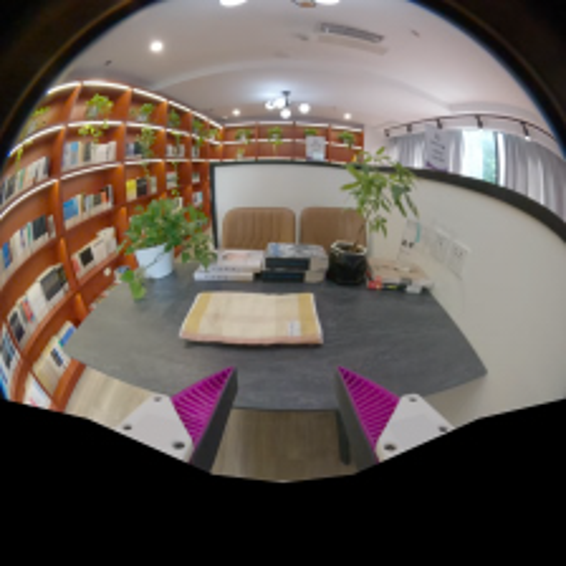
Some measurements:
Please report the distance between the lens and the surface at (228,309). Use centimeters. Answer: 57 cm
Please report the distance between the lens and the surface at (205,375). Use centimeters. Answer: 40 cm
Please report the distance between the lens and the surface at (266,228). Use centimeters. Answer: 120 cm
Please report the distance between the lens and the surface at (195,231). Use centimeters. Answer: 74 cm
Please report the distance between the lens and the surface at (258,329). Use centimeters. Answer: 50 cm
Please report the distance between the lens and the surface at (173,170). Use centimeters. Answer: 260 cm
